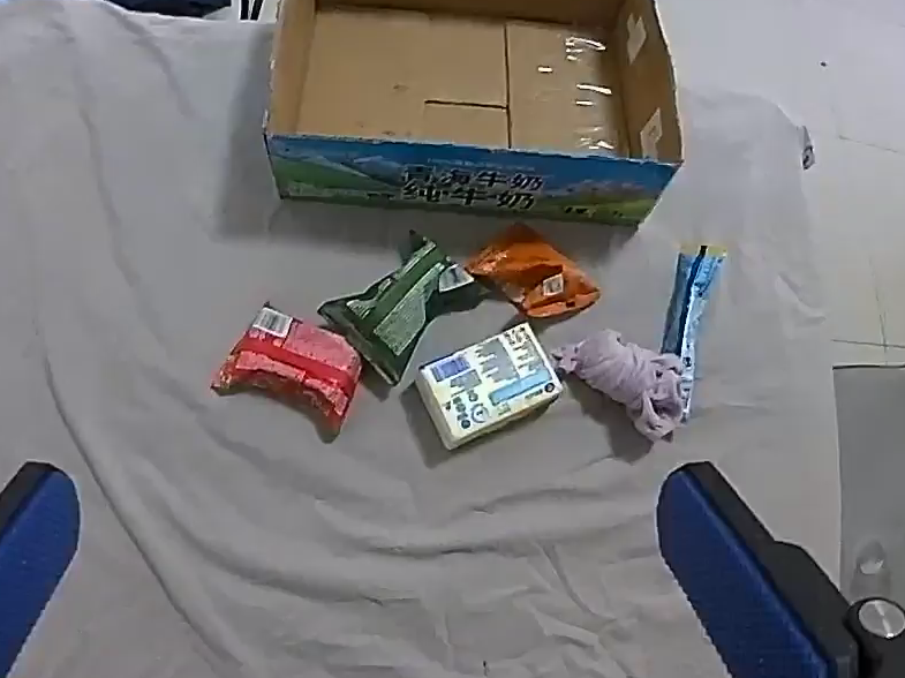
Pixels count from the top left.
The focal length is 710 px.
### If this image were displayed normally, would the purple cloth near (625, 376) show up on the right or left half?
right

### Could the gripper sweep through the whole left half of the photo and hit the purple cloth near (625, 376)?
no

### Panning which way, right or left, would be a mistake if you want the red packet near (291, 364) centred in the shot?
right

### If this photo were mirrored left to right, would the red packet near (291, 364) end up on the right half?
yes

### If the white-and-blue tissue pack were slid straight toward the long blue packet near (691, 307), would it move right or left across the image?
right

